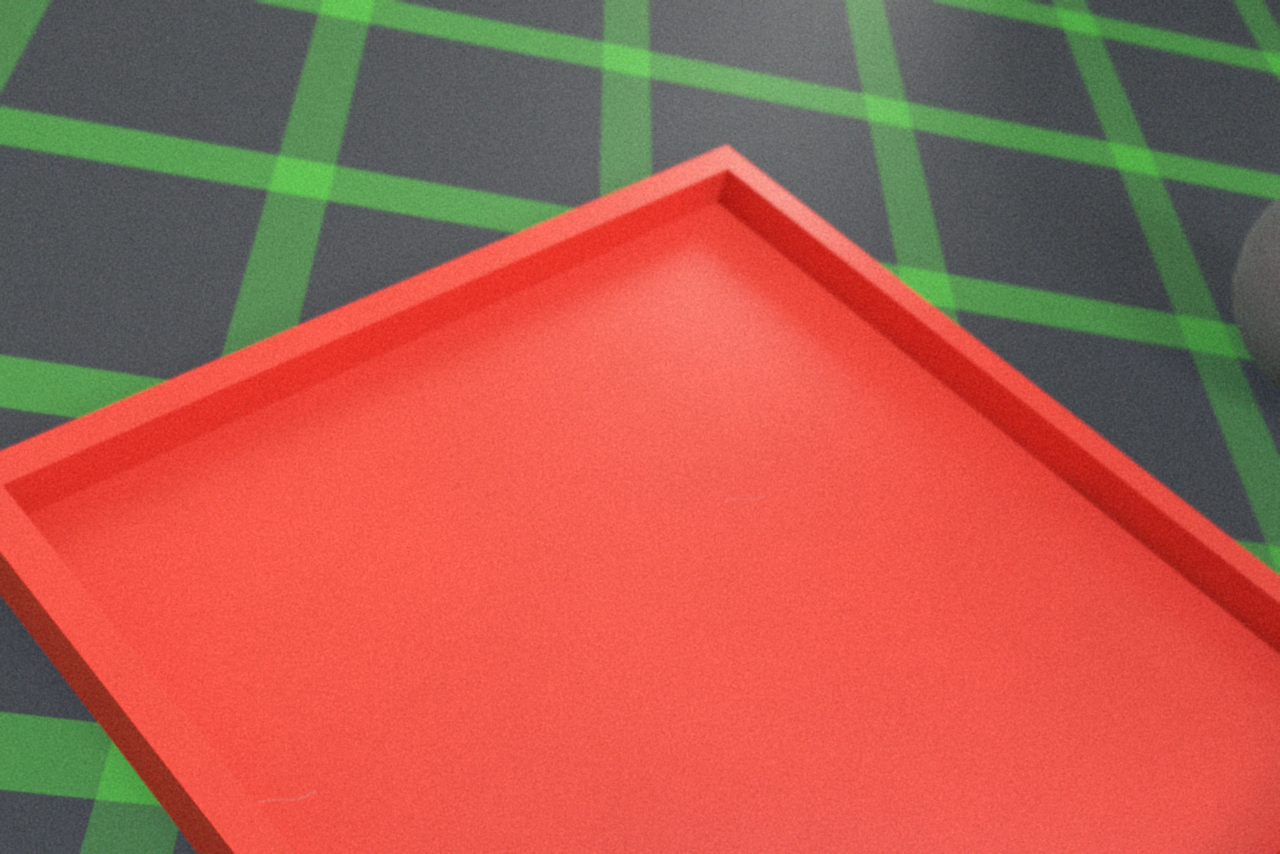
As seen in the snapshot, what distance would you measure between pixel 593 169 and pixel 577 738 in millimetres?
115

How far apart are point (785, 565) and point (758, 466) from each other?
1.8cm

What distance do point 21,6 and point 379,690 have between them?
0.149 m

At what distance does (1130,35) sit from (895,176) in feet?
0.327

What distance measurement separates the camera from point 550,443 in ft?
0.647

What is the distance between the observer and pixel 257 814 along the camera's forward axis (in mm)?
144

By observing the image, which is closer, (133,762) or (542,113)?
(133,762)

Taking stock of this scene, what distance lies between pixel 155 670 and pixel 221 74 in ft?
0.397

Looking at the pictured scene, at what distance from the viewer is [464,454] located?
0.631 ft

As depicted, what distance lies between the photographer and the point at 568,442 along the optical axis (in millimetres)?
198

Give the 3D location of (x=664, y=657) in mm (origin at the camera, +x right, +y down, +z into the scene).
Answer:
(3, 29, 177)

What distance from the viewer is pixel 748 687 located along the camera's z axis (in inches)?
6.96

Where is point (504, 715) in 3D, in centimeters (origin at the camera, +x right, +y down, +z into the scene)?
(-1.6, 3.4, 16.6)

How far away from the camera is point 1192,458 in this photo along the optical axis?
23.1 cm

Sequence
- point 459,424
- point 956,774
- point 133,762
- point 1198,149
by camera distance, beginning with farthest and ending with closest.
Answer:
point 1198,149 → point 459,424 → point 956,774 → point 133,762

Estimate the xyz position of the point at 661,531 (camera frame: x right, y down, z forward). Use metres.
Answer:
(0.003, 0.014, 0.191)

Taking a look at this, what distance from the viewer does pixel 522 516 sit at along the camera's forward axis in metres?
0.187

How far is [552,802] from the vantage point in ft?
0.525

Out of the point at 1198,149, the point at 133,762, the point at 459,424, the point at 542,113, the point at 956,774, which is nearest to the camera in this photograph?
the point at 133,762

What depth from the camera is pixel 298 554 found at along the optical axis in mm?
175

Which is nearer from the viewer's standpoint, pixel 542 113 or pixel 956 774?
pixel 956 774

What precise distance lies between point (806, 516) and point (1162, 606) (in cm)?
5.3
